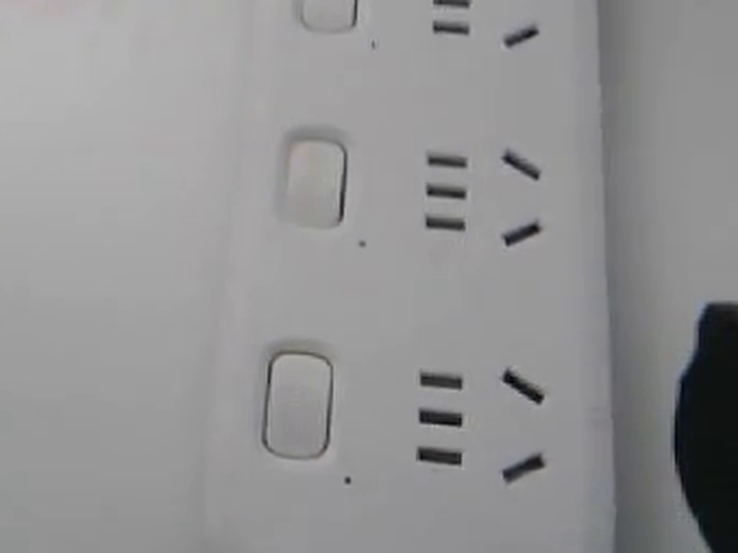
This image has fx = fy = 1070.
What's the approach-axis offset to the power strip seen at 412,464 from the fingertips? (in cm) Digits only. -> 5.3
can u tell if the power strip seen at 412,464 is left or right of gripper -> right
Does pointing the jaws straight at the power strip seen at 412,464 require an upward or a downward shift in the gripper camera image? -> down
